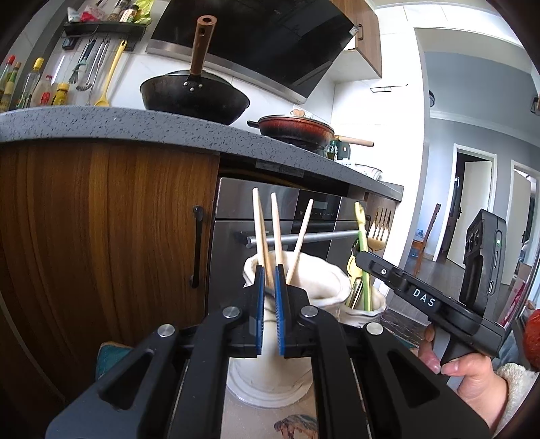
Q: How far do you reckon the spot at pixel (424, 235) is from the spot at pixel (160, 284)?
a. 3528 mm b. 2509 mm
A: a.
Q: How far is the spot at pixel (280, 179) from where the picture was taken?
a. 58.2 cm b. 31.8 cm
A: a.
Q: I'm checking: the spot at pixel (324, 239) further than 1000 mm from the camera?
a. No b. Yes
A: a.
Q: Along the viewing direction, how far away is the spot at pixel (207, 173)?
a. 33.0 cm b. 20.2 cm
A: a.
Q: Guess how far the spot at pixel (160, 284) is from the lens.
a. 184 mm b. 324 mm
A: b.
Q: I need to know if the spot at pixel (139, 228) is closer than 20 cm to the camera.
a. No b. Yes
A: a.
